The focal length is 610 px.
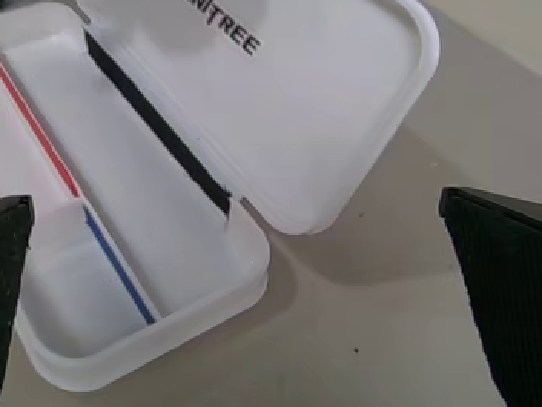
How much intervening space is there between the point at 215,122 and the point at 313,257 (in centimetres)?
6.4

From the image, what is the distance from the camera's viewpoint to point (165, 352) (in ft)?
0.63

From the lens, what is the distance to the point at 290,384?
19.7 cm

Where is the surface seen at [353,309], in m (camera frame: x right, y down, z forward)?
(0.028, 0.036, 0.217)

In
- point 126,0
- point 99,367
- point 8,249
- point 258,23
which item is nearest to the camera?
point 8,249

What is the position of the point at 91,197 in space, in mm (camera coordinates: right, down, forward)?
(-71, -2, 234)

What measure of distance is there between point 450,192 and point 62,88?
8.44 inches

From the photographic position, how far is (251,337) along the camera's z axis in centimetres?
20.6

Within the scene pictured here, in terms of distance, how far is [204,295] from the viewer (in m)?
0.21

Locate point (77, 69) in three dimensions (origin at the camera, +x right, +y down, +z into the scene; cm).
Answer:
(-9.3, -6.4, 28.2)

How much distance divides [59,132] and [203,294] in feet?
0.33

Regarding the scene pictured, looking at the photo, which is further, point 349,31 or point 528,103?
point 528,103

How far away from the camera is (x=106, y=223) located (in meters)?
0.23

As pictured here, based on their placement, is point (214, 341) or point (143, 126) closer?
point (214, 341)

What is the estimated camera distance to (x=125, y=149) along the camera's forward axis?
0.25 meters

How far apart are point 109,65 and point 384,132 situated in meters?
0.15

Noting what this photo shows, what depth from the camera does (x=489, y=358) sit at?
9.2 centimetres

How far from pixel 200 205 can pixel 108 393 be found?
80 mm

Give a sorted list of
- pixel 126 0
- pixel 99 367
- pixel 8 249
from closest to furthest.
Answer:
pixel 8 249, pixel 99 367, pixel 126 0

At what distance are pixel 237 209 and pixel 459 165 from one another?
0.11 meters

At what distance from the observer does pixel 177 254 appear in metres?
0.22

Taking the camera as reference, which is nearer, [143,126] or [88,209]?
[88,209]

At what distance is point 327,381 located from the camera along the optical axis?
19.8cm
